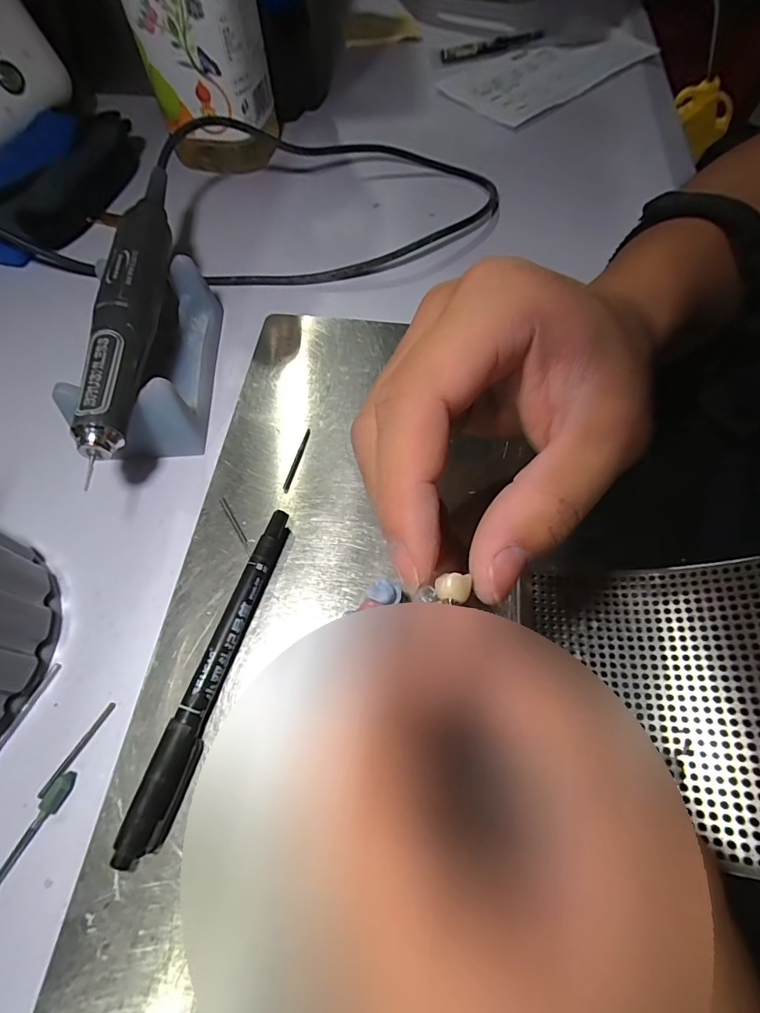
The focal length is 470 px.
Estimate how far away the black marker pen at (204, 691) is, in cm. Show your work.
Opposite edges: (288, 515), (126, 872)
True size across the line of sight ≈ 15.8 cm
Apparent size = √((288 − 126)² + (872 − 515)²) = 392 px
Depth = focal length × true size ÷ apparent size = 470 × 15.8 ÷ 392 = 18.9 cm
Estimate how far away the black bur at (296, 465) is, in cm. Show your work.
Opposite edges: (310, 429), (284, 492)
True size across the line of sight ≈ 3.5 cm
Apparent size = √((310 − 284)² + (492 − 429)²) = 68 px
Depth = focal length × true size ÷ apparent size = 470 × 3.5 ÷ 68 = 24.2 cm
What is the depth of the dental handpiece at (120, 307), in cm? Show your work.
Opposite edges: (160, 166), (86, 488)
True size across the line of sight ≈ 16.3 cm
Apparent size = √((160 − 86)² + (488 − 166)²) = 330 px
Depth = focal length × true size ÷ apparent size = 470 × 16.3 ÷ 330 = 23.2 cm
